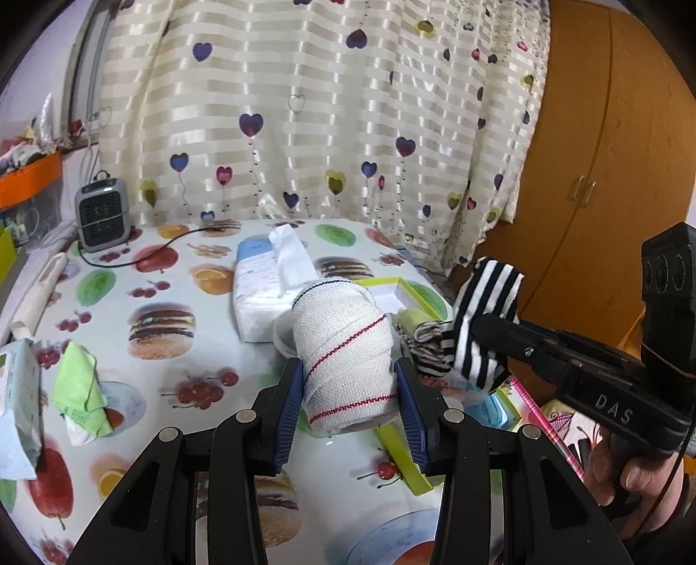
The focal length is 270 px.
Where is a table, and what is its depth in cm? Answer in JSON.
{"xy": [174, 278], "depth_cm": 34.9}
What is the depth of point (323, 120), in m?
0.57
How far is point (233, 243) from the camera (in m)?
0.46
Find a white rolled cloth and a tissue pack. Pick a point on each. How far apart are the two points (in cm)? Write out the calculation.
White rolled cloth: pixel (344, 348), depth ≈ 11.0 cm
Tissue pack: pixel (266, 291), depth ≈ 26.8 cm
Difference across the image ≈ 8.7 cm
Depth difference = 26.8 − 11.0 = 15.8 cm
Total distance = √(difference across the image² + depth difference²) = √(8.7² + 15.8²) = 18.0 cm
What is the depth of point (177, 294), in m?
0.33
